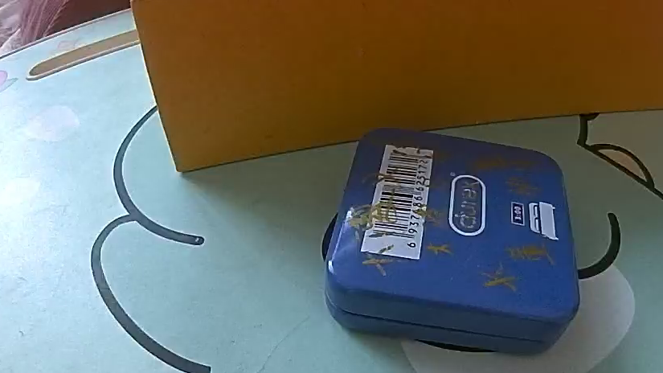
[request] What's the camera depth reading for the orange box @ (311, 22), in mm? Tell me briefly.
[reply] It's 136 millimeters away.
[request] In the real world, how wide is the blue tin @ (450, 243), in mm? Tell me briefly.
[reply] Close to 64 millimeters.
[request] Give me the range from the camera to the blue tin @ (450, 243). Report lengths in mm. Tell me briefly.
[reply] Depth: 121 millimeters.
